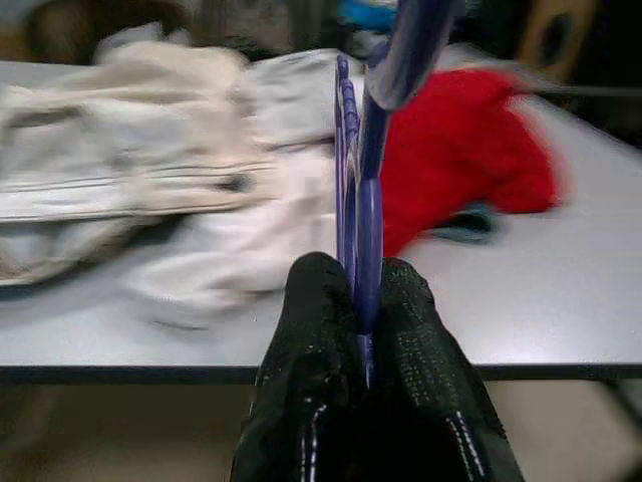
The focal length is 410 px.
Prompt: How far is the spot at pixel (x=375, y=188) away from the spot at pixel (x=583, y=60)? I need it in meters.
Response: 1.052 meters.

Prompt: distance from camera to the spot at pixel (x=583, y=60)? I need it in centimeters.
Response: 87.1 centimeters.

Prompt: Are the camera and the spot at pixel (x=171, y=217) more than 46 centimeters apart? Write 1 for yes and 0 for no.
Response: 0

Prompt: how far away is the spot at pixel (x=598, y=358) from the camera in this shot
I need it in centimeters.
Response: 26.4 centimeters.

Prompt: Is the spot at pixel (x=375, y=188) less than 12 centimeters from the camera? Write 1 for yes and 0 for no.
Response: 1

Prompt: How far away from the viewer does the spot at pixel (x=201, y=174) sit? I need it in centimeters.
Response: 30.3 centimeters.

